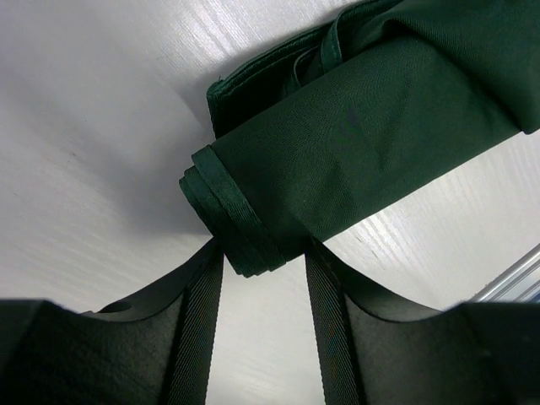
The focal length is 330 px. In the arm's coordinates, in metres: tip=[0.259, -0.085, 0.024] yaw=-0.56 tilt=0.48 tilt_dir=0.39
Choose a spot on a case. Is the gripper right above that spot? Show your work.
Case: at (363, 143)
Going straight down, the gripper lands at: (263, 244)
Gap right in the picture ≈ 0.038 m
Gap up in the picture ≈ 0.047 m
Picture right, in the arm's axes = (cos(yaw), sin(yaw)) = (cos(-0.56), sin(-0.56)) = (0.847, -0.531)
Picture up, in the arm's axes = (-sin(yaw), cos(yaw)) = (0.531, 0.847)
Move = gap right × picture right + gap up × picture up = 0.038 × (0.847, -0.531) + 0.047 × (0.531, 0.847) = (0.057, 0.020) m
Goal = tip + move = (0.259, -0.085) + (0.057, 0.020) = (0.316, -0.065) m
Distance to move = √(0.057² + 0.020²) = 0.060 m
Lined up (within 0.02 m)? 0.060 ≥ 0.02, so no
